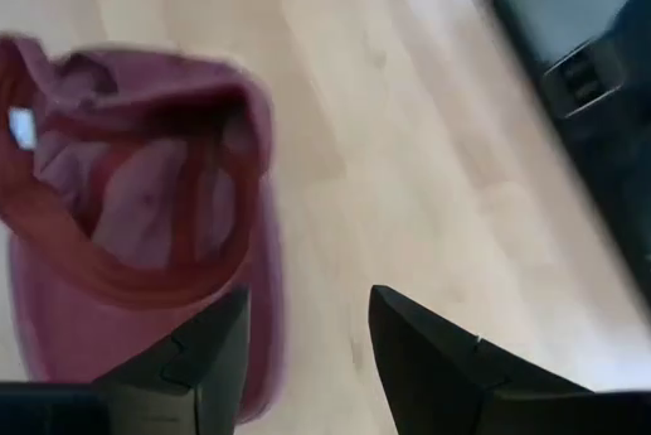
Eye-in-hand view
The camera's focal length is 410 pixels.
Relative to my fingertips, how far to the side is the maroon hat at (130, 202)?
10.6 centimeters to the left
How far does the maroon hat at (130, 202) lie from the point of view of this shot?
~26.7 centimeters
